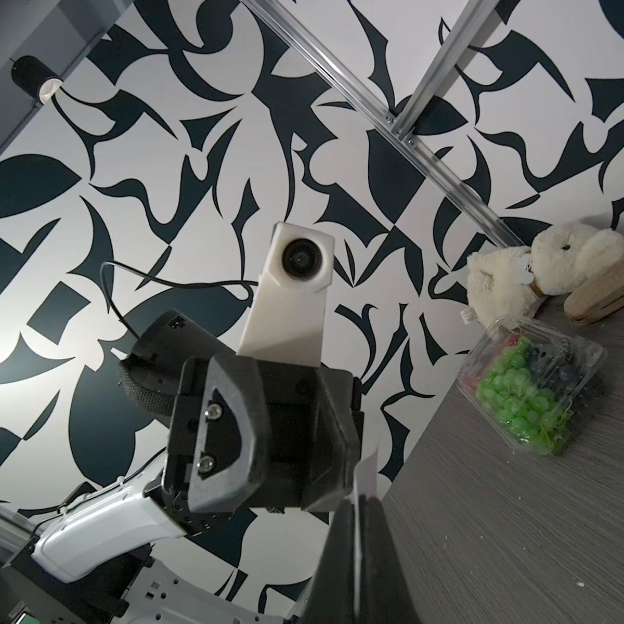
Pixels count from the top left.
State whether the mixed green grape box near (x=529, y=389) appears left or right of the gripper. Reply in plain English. With respect to the fingers, the mixed green grape box near (x=529, y=389) is located on the right.
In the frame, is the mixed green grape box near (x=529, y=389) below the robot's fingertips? No.
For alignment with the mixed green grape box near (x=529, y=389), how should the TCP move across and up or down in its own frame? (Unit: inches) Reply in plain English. To line the gripper up with the mixed green grape box near (x=529, y=389) in its own frame, it should move 8.2 in right and 7.4 in down.
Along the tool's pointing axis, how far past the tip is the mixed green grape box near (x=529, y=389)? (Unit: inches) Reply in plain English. Along where the gripper points, the separation between its tips and the mixed green grape box near (x=529, y=389) is 11.6 in.
